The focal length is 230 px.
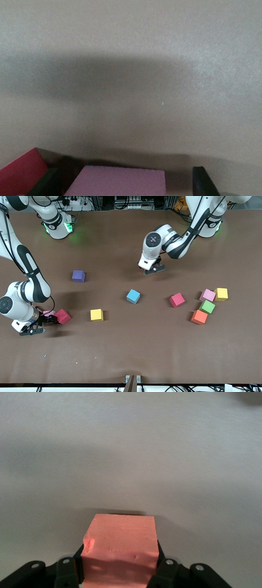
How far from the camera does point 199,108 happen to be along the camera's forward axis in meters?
0.160

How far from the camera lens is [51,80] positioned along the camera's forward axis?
169mm

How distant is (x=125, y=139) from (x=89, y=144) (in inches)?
1.08

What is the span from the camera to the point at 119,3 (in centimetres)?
15.8

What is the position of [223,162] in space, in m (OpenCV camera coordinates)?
(0.068, 0.047, 0.162)

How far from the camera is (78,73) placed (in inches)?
6.55

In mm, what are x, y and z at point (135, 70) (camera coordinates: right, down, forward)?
(4, -20, 162)

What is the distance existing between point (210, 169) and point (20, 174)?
0.433 feet

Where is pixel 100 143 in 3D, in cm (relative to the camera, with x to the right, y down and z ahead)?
(-2.3, 3.4, 17.1)

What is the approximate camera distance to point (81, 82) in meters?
0.167

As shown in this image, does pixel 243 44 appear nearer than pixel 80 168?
Yes

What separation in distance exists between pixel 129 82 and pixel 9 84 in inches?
3.61

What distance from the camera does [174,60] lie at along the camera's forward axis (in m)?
0.158

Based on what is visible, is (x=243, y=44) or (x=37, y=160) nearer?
(x=243, y=44)

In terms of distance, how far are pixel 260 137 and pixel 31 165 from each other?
16.5cm

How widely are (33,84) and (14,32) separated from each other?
1.61 inches

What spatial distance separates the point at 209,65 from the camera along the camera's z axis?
0.511ft

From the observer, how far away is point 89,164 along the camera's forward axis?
0.571 ft

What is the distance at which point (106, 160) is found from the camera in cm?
17.2

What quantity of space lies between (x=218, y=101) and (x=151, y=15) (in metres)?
0.078
